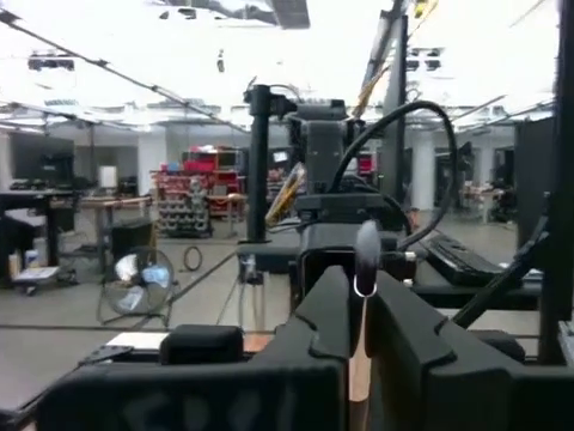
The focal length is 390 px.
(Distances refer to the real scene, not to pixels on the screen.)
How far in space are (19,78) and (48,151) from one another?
5.820ft

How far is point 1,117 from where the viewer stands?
521.3 cm

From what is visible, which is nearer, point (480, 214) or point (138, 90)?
point (480, 214)

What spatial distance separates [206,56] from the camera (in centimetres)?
512.5

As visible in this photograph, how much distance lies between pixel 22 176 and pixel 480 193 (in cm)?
474.6

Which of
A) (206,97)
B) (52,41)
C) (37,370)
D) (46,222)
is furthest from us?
(206,97)

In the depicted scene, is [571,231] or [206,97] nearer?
[571,231]

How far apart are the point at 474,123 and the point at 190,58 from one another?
366.5 cm

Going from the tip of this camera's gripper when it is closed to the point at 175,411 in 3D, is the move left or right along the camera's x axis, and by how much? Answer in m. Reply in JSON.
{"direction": "left", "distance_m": 0.032}

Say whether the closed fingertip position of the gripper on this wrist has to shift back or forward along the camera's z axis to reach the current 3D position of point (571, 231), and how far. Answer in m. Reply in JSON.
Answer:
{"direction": "forward", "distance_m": 0.409}

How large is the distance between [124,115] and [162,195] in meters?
1.180

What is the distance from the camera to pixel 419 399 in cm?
6.0

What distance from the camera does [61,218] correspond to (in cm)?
435.5

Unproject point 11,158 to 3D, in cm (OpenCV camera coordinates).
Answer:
(-251.6, -52.1, 381.8)

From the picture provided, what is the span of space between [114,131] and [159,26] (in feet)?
5.552

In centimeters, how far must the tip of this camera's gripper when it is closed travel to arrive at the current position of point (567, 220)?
55.9

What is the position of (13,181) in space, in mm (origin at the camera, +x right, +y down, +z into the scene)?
(-2536, -317, 3877)

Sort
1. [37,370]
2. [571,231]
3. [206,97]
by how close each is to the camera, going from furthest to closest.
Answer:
[206,97] → [37,370] → [571,231]

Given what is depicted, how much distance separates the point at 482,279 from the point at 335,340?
2.916 ft

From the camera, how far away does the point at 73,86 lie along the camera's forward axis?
5246 millimetres

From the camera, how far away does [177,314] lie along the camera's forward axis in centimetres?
323.4

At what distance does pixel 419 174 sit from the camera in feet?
13.103

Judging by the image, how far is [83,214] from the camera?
4.817 metres

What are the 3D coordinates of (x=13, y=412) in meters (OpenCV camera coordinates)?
(-0.336, 0.244, 0.512)

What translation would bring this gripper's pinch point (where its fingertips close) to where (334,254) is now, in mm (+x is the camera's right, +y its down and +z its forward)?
(5, 1, 105)

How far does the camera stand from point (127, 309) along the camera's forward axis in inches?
121.64

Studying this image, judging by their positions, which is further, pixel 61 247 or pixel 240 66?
pixel 240 66
